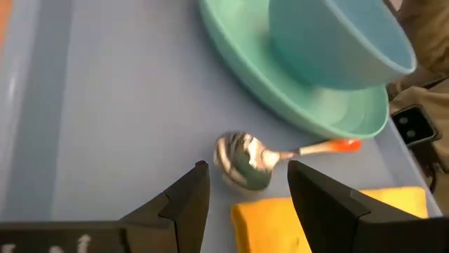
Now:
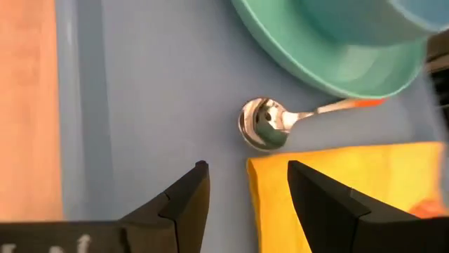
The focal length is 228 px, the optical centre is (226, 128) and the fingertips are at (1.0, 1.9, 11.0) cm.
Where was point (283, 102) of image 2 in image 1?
[262, 139]
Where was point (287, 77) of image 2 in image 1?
[268, 118]
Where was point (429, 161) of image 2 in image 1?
[419, 205]
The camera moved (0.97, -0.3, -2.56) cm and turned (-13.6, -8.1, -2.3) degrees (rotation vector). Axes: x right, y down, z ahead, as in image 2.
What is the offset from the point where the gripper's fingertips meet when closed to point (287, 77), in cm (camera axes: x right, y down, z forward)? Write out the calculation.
Same point in image 1: (268, 118)
Lens distortion: small
Corrected for the turn = (268, 118) rotated by (13.6, 8.1, 2.3) degrees = (307, 63)
Parallax in x = 307 − 287 = 20 px
Pixels from centre = 307 − 226 = 81 px
Depth = (focal length × move right − pixels from centre × move ahead) ÷ parallax = (228 × 0.97 − 81 × (-2.56)) ÷ 20 = (221.16 − (-207.36)) ÷ 20 = 428.52 ÷ 20 = 21.4 cm
Right of the camera = (x − centre x) × depth ÷ focal length = (287 − 226) × 21.4 ÷ 228 = 5.7 cm
Down from the camera = (y − centre y) × depth ÷ focal length = (77 − 128) × 21.4 ÷ 228 = -4.8 cm
Offset = (right, down, depth) − fingertips = (5.7, -4.8, 21.4) − (1.0, 1.9, 11.0) = (4.7, -6.7, 10.4) cm
Would closing now pinch that exact spot? no
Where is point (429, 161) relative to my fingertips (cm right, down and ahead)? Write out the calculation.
Same point in image 1: (419, 205)
Lens distortion: small
Corrected for the turn = (419, 205) rotated by (13.6, 8.1, 2.3) degrees = (465, 163)
Parallax in x = 465 − 429 = 36 px
Pixels from centre = 465 − 226 = 239 px
Depth = (focal length × move right − pixels from centre × move ahead) ÷ parallax = (228 × 0.97 − 239 × (-2.56)) ÷ 36 = (221.16 − (-611.84)) ÷ 36 = 833 ÷ 36 = 23.1 cm
Right of the camera ≈ 20.9 cm
Down from the camera ≈ 3.4 cm
Offset = (right, down, depth) − fingertips = (20.9, 3.4, 23.1) − (1.0, 1.9, 11.0) = (19.9, 1.5, 12.1) cm
Would closing now pinch that exact spot? no
